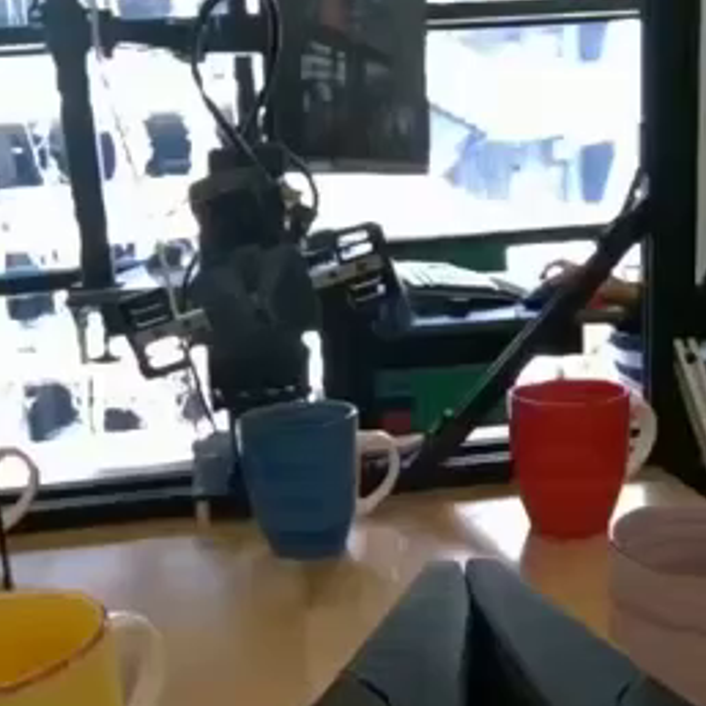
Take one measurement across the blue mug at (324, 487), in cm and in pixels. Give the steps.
Physical size ≈ 11.7 cm
Edges: (312, 402), (334, 557)
Apparent size = √((334 - 312)² + (557 - 402)²) = 157 px
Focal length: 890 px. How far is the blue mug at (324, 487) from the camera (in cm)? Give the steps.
Distance from the camera = focal length · physical size / apparent size = 890 · 11.7 / 157 = 66.3 cm
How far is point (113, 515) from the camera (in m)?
0.77
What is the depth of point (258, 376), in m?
0.72
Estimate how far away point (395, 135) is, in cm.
142.7
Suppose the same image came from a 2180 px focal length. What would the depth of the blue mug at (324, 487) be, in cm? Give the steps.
Distance from the camera = focal length · physical size / apparent size = 2180 · 11.7 / 157 = 162.5 cm
